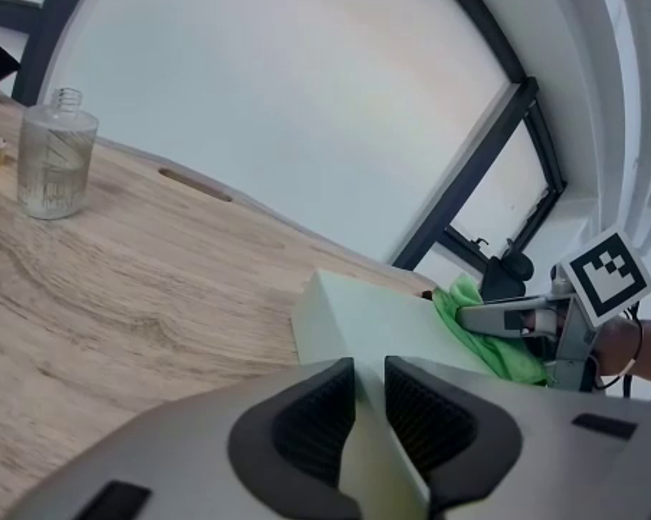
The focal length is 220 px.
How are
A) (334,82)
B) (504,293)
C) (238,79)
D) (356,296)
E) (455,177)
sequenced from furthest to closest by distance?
(504,293)
(455,177)
(334,82)
(238,79)
(356,296)

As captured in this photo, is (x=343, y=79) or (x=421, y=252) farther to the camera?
(x=421, y=252)

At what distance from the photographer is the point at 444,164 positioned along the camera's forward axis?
0.792m

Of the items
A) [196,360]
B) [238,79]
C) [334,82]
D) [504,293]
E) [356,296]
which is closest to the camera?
[196,360]

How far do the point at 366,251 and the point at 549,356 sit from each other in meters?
0.831

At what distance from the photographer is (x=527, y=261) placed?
91.4 centimetres

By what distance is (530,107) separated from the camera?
0.603m

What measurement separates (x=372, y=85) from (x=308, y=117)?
0.781 ft

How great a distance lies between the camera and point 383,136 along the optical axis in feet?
2.275

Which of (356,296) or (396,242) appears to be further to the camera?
(396,242)

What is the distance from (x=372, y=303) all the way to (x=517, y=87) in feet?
3.985

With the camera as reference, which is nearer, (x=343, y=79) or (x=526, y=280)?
(x=343, y=79)

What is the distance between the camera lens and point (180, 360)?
115 mm

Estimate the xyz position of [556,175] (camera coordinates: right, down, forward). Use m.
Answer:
(1.419, -0.543, 0.846)

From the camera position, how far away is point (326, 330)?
14.0cm

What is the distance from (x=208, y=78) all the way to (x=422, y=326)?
0.803m

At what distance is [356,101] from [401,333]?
73.9 centimetres

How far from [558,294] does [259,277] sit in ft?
0.933

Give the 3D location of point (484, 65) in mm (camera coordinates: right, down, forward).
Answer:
(615, -815, 557)

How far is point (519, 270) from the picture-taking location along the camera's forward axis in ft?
3.003

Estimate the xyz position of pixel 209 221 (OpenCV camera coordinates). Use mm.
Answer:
(-142, -46, 256)

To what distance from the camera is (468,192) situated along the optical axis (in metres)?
0.805

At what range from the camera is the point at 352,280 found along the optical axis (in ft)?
0.612
